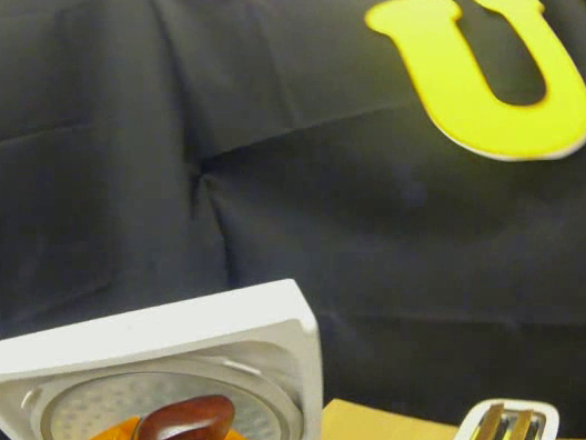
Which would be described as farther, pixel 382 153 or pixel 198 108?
pixel 198 108

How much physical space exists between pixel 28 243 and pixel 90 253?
6.31 inches

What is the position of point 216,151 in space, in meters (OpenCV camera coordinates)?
(-0.147, -0.159, 0.709)

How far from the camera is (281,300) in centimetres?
19.5

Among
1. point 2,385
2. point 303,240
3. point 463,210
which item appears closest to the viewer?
point 2,385

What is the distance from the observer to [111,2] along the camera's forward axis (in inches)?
26.32

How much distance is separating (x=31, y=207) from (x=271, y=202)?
21.94 inches

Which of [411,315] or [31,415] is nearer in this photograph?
[31,415]

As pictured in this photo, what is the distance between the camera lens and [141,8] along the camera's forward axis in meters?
0.65

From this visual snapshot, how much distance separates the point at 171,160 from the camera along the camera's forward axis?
0.71m

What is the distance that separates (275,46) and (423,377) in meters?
0.71

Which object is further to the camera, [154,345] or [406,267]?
[406,267]

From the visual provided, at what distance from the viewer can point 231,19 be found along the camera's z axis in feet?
2.00

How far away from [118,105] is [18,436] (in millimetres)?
749

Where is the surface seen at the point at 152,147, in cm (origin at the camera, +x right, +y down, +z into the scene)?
(-27.8, -17.8, 68.6)

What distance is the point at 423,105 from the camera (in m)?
0.52

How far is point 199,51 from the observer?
64.5cm

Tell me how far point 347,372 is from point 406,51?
636 millimetres

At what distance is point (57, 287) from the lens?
0.69 m

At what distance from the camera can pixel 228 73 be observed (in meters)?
0.64

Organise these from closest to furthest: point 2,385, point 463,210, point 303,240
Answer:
point 2,385 → point 463,210 → point 303,240

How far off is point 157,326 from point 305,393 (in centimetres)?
10.5

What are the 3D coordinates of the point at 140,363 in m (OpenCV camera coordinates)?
(-0.081, 0.092, 0.171)
